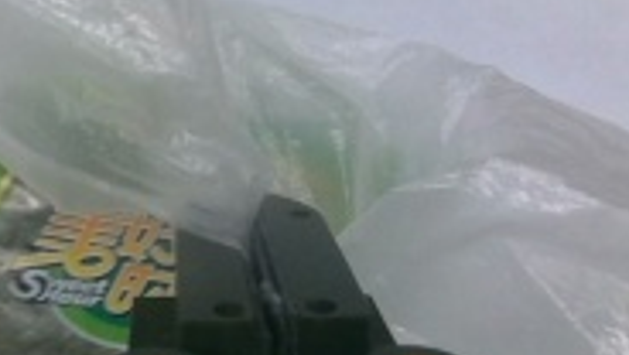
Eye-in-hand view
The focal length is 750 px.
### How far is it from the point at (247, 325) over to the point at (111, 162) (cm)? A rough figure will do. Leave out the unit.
7

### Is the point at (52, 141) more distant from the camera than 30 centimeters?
No

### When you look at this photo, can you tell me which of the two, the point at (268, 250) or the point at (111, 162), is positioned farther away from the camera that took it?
point at (111, 162)

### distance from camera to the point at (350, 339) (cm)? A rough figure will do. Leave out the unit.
8

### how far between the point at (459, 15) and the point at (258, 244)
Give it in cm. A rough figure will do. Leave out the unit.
19

